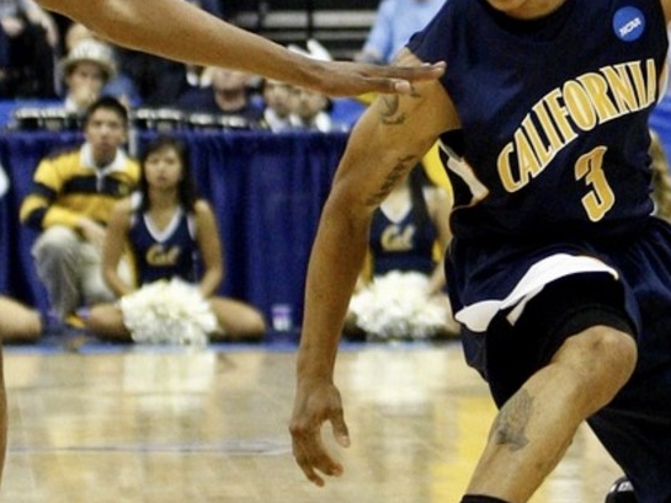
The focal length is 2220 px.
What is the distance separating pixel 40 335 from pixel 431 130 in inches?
293

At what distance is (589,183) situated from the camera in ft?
14.7

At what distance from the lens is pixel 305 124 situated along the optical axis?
12.3 m

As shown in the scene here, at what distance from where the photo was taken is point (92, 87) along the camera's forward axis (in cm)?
1259

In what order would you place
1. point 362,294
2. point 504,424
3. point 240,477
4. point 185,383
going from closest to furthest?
point 504,424 < point 240,477 < point 185,383 < point 362,294

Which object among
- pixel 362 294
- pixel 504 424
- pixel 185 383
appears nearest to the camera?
pixel 504 424

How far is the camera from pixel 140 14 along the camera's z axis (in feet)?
14.7

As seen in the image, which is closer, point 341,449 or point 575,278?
point 575,278

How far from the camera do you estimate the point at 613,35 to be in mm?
4505

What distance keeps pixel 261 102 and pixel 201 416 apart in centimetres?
481

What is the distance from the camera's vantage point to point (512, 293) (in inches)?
173

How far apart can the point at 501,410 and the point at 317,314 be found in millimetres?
416

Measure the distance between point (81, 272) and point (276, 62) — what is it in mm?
7550

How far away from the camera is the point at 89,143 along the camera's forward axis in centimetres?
1169

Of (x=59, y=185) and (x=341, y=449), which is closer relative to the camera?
(x=341, y=449)

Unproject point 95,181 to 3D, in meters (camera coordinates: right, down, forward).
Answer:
(-1.27, -0.37, 11.71)

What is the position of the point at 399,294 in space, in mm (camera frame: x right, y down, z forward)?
(332, 223, 11551)

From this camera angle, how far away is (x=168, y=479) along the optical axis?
661 cm

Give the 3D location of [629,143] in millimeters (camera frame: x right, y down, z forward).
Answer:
(599, -221, 4529)

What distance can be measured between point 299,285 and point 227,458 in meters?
4.93

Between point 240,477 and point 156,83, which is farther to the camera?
point 156,83

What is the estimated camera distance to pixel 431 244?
38.9ft

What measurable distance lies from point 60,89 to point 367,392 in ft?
16.6
